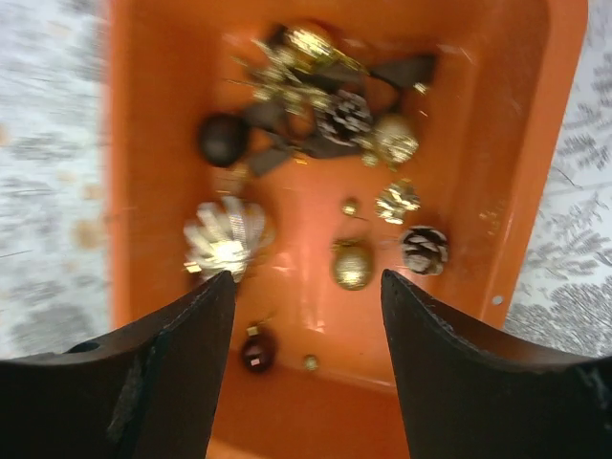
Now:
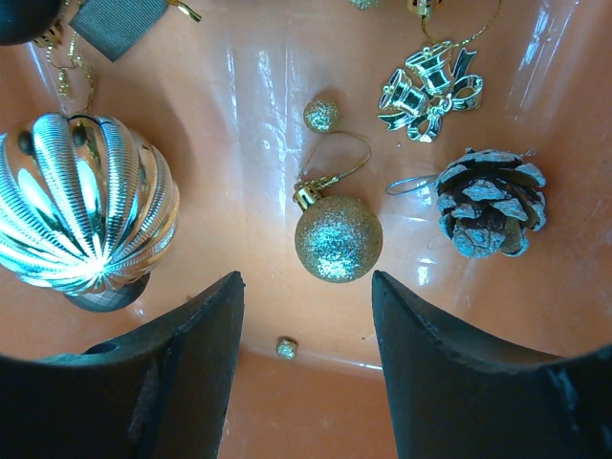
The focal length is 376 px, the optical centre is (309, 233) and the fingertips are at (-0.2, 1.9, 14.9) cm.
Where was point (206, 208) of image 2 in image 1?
[285, 253]
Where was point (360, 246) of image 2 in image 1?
[365, 268]
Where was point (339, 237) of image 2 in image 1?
[354, 263]
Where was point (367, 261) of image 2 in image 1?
[367, 276]
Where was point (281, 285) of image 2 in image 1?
[314, 309]
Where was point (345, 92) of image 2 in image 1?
[360, 199]
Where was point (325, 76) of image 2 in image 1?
[351, 192]
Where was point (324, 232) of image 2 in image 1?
[347, 261]
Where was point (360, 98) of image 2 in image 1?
[367, 203]
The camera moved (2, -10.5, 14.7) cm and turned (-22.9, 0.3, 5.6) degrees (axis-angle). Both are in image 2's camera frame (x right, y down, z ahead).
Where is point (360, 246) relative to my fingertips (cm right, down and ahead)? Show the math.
Same point in image 1: (365, 268)
Lens distortion: small
Corrected for the turn = (365, 268) rotated by (22.9, -0.3, -5.6) degrees = (361, 108)
Disparity in y = 108 - 246 = -138 px
Pixels from centre = 108 - 233 = -125 px
Depth = (focal length * move down - pixels from centre * move ahead) / disparity = (376 * (-10.5) - (-125) * 14.7) / (-138) = (-3948 - (-1837.5)) / (-138) = -2110.5 / (-138) = 15.3 cm
Right of the camera = (x - centre x) * depth / focal length = (360 - 309) * 15.3 / 376 = 2.1 cm
Down from the camera = (y - centre y) * depth / focal length = (246 - 233) * 15.3 / 376 = 0.5 cm
Offset = (right, down, depth) - fingertips = (2.1, 0.5, 15.3) - (-0.2, 1.9, 14.9) = (2.3, -1.4, 0.4) cm
Would the fingertips close on that exact spot? maybe
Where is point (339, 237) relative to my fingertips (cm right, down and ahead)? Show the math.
Same point in image 1: (354, 263)
Lens distortion: small
Corrected for the turn = (354, 263) rotated by (22.9, -0.3, -5.6) degrees = (349, 104)
Disparity in y = 104 - 237 = -133 px
Pixels from centre = 104 - 233 = -129 px
Depth = (focal length * move down - pixels from centre * move ahead) / disparity = (376 * (-10.5) - (-129) * 14.7) / (-133) = (-3948 - (-1896.3)) / (-133) = -2051.7 / (-133) = 15.4 cm
Right of the camera = (x - centre x) * depth / focal length = (339 - 309) * 15.4 / 376 = 1.2 cm
Down from the camera = (y - centre y) * depth / focal length = (237 - 233) * 15.4 / 376 = 0.2 cm
Offset = (right, down, depth) - fingertips = (1.2, 0.2, 15.4) - (-0.2, 1.9, 14.9) = (1.4, -1.7, 0.5) cm
Would the fingertips close on that exact spot? no
